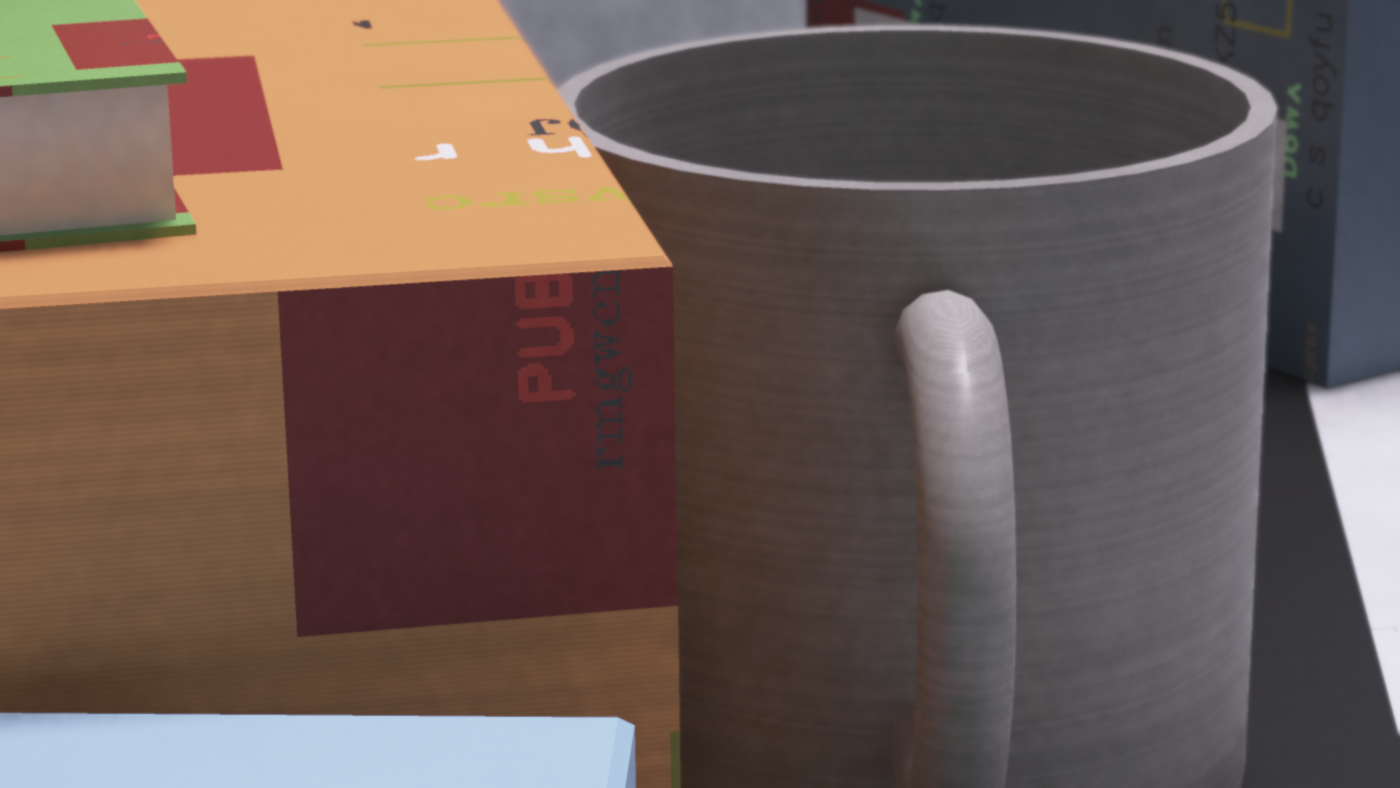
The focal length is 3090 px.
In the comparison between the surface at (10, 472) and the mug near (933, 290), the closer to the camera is the surface at (10, 472).
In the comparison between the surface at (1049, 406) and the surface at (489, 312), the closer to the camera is the surface at (489, 312).
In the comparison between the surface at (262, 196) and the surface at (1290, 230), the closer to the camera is the surface at (262, 196).
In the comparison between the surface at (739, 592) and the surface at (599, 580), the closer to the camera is the surface at (599, 580).
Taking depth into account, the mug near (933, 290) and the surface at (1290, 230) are 21.2 cm apart.
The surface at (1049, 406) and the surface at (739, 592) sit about 4.1 cm from each other.
